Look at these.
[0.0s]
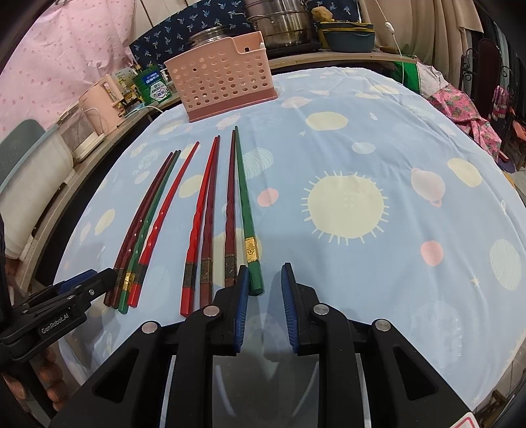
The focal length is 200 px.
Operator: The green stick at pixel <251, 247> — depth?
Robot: Approximately 13.9 cm.
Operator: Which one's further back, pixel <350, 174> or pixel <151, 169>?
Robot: Farther: pixel <151, 169>
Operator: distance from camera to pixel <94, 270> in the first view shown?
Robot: Depth: 16.8 cm.
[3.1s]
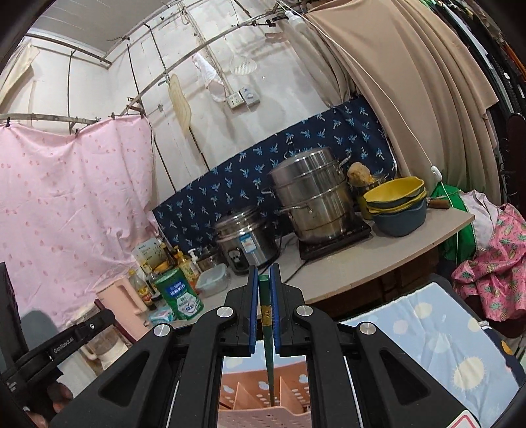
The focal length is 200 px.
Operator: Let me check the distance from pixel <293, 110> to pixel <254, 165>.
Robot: About 40.8 cm, straight-line.
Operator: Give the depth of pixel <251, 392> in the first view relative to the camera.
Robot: Around 8.2 cm.
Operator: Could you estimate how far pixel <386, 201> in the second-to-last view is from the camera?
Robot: I'd estimate 13.5 cm.
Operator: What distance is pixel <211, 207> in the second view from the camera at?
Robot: I'd say 113.1 cm.
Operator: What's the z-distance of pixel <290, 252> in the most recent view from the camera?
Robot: Roughly 90.8 cm.
